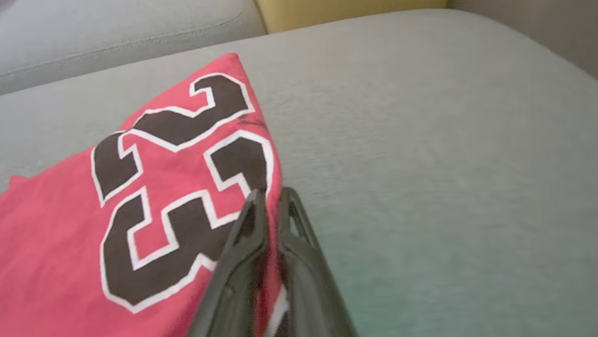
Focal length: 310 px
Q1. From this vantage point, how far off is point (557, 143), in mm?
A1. 230

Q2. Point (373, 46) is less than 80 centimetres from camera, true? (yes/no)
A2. yes

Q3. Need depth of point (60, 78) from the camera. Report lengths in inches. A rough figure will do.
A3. 18

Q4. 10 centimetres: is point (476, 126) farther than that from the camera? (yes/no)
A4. yes

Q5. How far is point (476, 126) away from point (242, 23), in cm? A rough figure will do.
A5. 42

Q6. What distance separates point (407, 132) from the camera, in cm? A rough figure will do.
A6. 24

